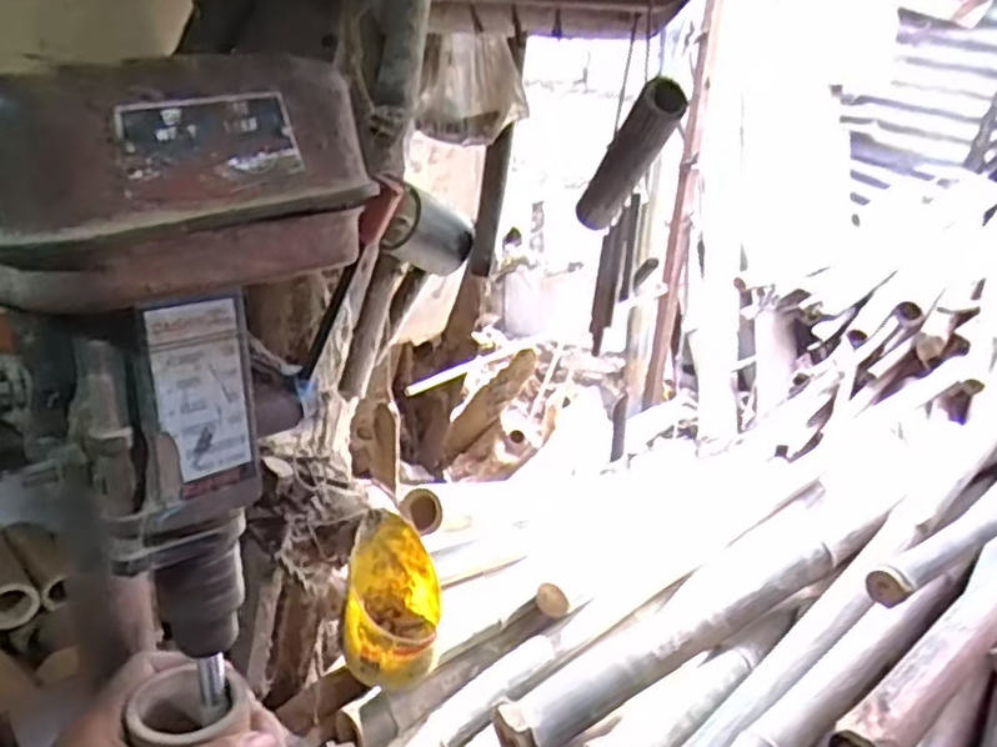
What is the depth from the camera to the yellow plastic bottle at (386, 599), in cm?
76.9
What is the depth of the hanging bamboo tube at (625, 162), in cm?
69.5
